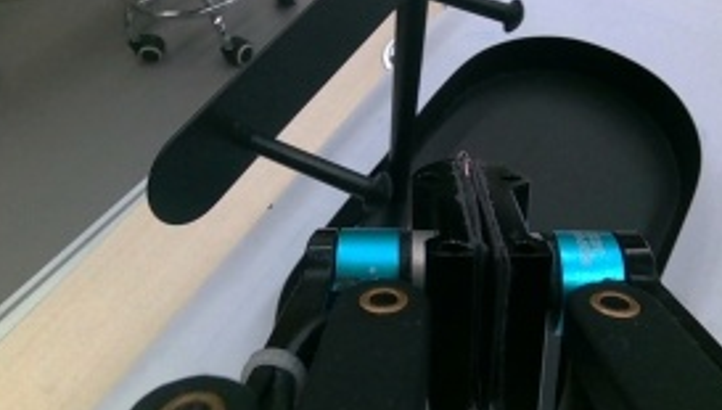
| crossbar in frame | yes |
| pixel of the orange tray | can't see any orange tray |
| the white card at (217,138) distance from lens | not visible |
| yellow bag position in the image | yellow bag not visible |
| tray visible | yes |
